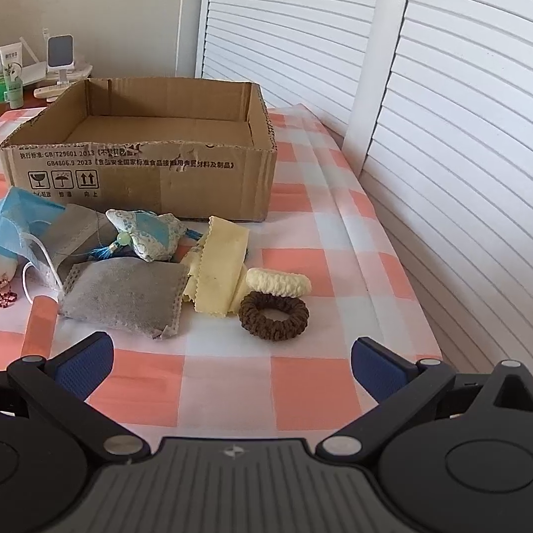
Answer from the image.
Looking at the brown scrunchie, how wide is it (inches)? Format: JSON

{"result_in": 1.9}

What's the range from the camera to the brown scrunchie (inches)? Format: JSON

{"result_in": 9.6}

